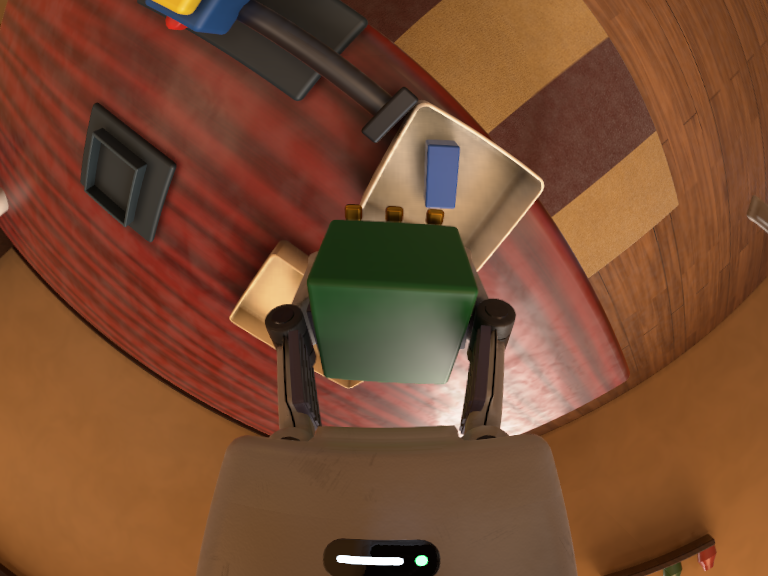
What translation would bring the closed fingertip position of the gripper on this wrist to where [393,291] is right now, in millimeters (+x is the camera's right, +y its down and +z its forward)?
(0, 3, -54)

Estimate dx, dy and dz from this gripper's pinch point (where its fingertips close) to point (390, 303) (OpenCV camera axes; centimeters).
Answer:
(-0.1, 0.6, -5.1)

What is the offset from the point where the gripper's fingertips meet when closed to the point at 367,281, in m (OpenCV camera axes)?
(-0.007, 0.000, -0.054)

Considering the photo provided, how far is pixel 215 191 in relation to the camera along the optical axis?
0.957ft

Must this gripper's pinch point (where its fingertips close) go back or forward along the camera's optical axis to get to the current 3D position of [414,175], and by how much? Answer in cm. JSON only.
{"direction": "forward", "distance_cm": 13.6}

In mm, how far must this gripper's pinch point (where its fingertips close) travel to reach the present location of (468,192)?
189

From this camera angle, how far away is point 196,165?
0.270 m

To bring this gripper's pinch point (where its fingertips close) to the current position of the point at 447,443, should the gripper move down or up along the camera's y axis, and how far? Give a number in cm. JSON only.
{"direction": "down", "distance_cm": 3.3}

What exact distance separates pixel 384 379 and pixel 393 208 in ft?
0.233

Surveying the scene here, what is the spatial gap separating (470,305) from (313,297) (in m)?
0.046

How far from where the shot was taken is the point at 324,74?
0.582 feet

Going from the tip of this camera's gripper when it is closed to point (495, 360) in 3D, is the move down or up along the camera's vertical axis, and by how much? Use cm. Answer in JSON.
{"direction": "down", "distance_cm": 2.4}

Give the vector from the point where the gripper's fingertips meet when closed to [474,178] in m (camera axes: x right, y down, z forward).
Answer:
(0.086, -0.106, 0.133)

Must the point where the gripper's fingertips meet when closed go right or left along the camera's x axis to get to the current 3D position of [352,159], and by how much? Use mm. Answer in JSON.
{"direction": "left", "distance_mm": 33}

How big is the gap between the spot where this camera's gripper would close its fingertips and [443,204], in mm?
153

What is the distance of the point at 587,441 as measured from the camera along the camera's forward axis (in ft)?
6.498

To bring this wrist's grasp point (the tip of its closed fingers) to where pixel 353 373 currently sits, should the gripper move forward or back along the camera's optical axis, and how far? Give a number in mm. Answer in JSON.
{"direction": "back", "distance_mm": 27}

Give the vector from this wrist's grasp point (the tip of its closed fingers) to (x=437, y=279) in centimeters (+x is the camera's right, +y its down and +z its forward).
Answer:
(1.2, -0.1, -5.2)

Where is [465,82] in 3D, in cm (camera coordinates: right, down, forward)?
(26.2, -66.2, 77.1)
